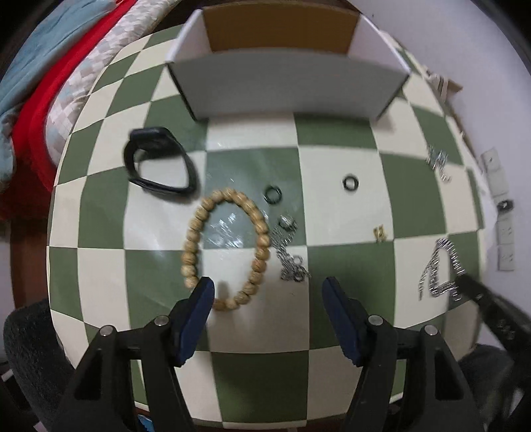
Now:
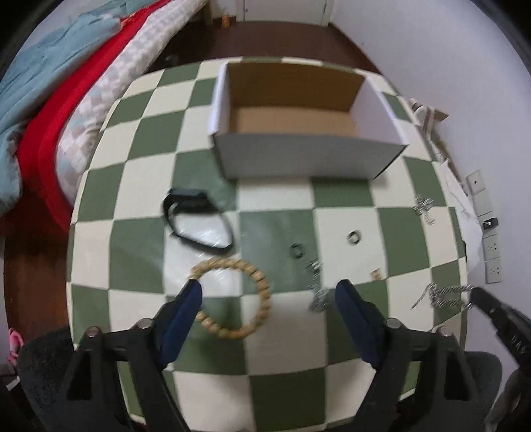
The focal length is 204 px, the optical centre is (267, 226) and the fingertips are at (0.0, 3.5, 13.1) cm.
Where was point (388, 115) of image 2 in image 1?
[387, 45]
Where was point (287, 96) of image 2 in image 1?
[272, 36]
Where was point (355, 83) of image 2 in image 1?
[350, 22]
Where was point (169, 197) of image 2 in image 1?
[131, 141]
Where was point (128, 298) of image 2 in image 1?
[93, 256]
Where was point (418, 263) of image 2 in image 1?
[431, 227]
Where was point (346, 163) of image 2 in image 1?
[339, 93]
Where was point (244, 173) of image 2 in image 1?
[214, 110]
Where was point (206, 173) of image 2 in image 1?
[176, 117]
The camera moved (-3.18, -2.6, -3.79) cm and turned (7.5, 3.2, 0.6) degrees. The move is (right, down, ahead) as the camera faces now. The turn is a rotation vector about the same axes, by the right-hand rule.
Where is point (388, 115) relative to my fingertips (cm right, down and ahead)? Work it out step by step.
Same point in image 1: (387, 45)
Lens distortion: too large to triangulate
Depth: about 16.7 cm
Right of the camera: about 12.9 cm
Down from the camera: about -11.8 cm
Offset = (right, down, depth) - fingertips = (12.9, -11.8, 16.7) - (0.0, 3.5, 13.1) = (12.9, -15.3, 3.6) cm
Between the fingers? no
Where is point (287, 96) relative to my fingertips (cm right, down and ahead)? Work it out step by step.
Same point in image 1: (272, 36)
Lens distortion: too large to triangulate
Depth: about 22.3 cm
Right of the camera: about 2.5 cm
Down from the camera: about -16.7 cm
Offset = (right, down, depth) - fingertips = (2.5, -16.7, 22.3) - (0.0, 3.5, 13.1) = (2.5, -20.2, 9.2) cm
Between the fingers? no
